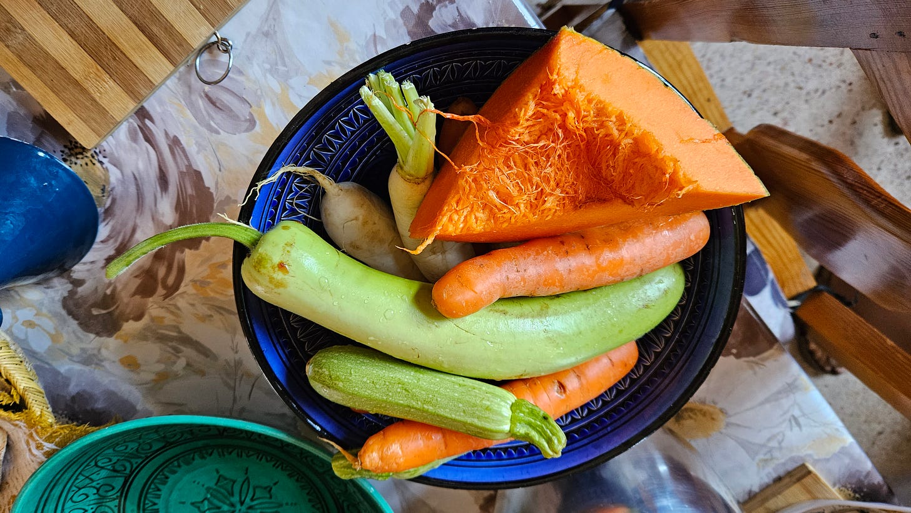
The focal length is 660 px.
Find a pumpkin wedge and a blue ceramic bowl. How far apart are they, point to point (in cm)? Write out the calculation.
Pumpkin wedge: at (580, 153), depth ≈ 36.3 cm
Blue ceramic bowl: at (369, 163), depth ≈ 40.5 cm
Gap across the image ≈ 12.2 cm
Depth gap = 40.5 − 36.3 = 4.2 cm
Distance = √(gap across the image² + depth gap²) = √(12.2² + 4.2²) = 12.9 cm
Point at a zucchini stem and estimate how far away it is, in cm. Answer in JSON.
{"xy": [183, 235], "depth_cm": 35.5}
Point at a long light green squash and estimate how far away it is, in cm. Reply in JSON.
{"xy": [413, 313], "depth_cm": 37.0}
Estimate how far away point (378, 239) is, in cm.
39.8
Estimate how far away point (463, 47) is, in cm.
37.4
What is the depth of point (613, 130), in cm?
34.4
